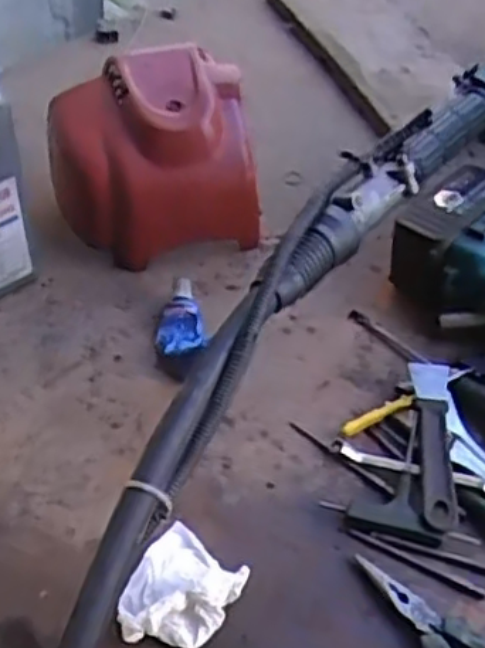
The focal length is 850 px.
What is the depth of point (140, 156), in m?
0.704
